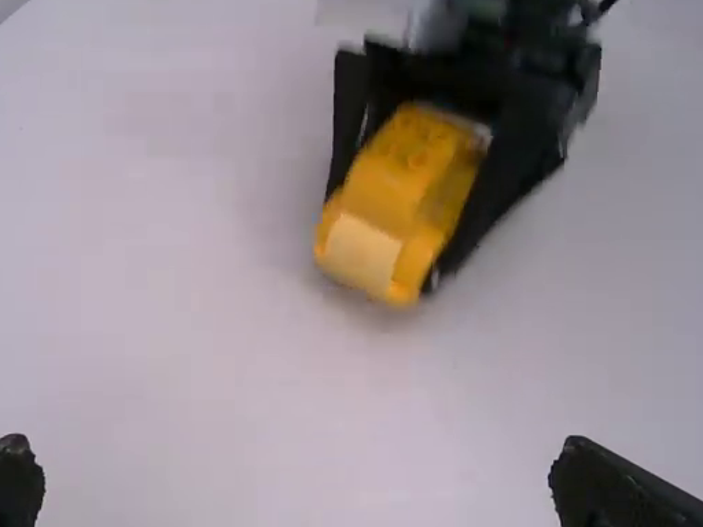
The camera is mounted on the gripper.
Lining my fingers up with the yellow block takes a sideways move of 0.041m to the right.
